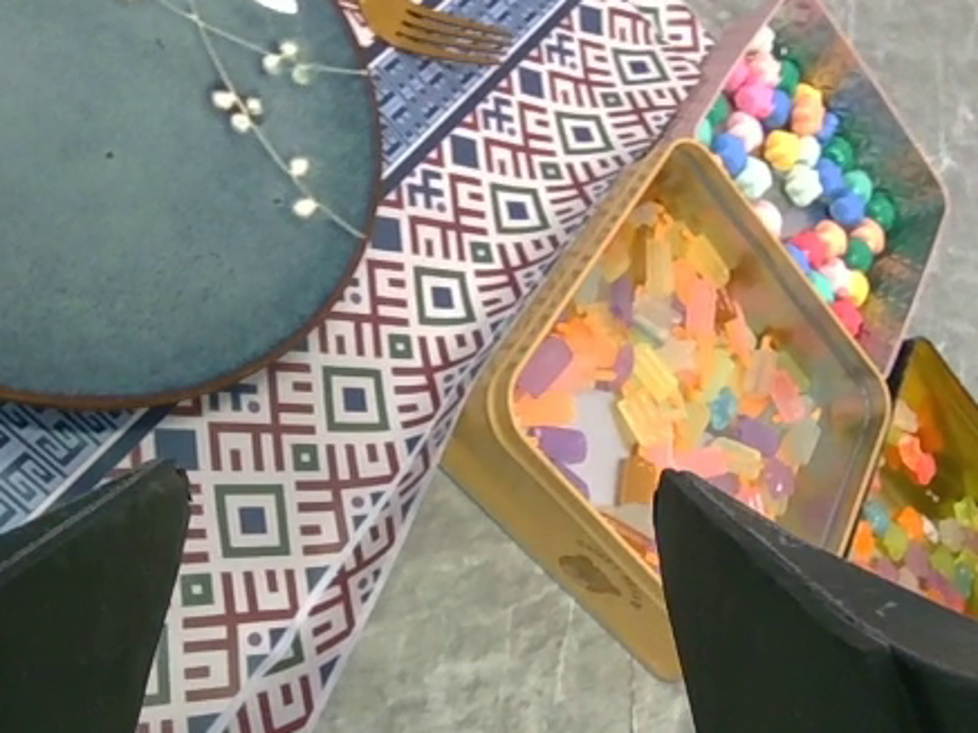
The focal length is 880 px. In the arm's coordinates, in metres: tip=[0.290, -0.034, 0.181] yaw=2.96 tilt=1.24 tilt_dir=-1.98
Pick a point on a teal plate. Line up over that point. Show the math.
Teal plate: at (1, 180)
Going straight down, the gripper lands at: (159, 558)
Error right in the picture ≈ -0.064 m
Error up in the picture ≈ 0.112 m
Picture right, in the arm's axes = (cos(yaw), sin(yaw)) = (cos(2.96), sin(2.96)) = (-0.984, 0.181)
Picture up, in the arm's axes = (-sin(yaw), cos(yaw)) = (-0.181, -0.984)
Move = error right * picture right + error up * picture up = -0.064 * (-0.984, 0.181) + 0.112 * (-0.181, -0.984) = (0.043, -0.122) m
New position = tip + move = (0.290, -0.034) + (0.043, -0.122) = (0.333, -0.156) m
Distance to move = sqrt(0.043^2 + (-0.122)^2) = 0.129 m
Already lined up (within 0.02 m)? 0.129 >= 0.02, so no
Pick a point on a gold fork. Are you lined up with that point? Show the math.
Gold fork: at (420, 30)
Going straight down, the gripper lands at: (159, 558)
Error right in the picture ≈ 0.086 m
Error up in the picture ≈ 0.234 m
Picture right, in the arm's axes = (cos(yaw), sin(yaw)) = (cos(2.96), sin(2.96)) = (-0.984, 0.181)
Picture up, in the arm's axes = (-sin(yaw), cos(yaw)) = (-0.181, -0.984)
Move = error right * picture right + error up * picture up = 0.086 * (-0.984, 0.181) + 0.234 * (-0.181, -0.984) = (-0.127, -0.215) m
New position = tip + move = (0.290, -0.034) + (-0.127, -0.215) = (0.163, -0.249) m
Distance to move = sqrt((-0.127)^2 + (-0.215)^2) = 0.250 m
Lined up (within 0.02 m)? 0.250 >= 0.02, so no
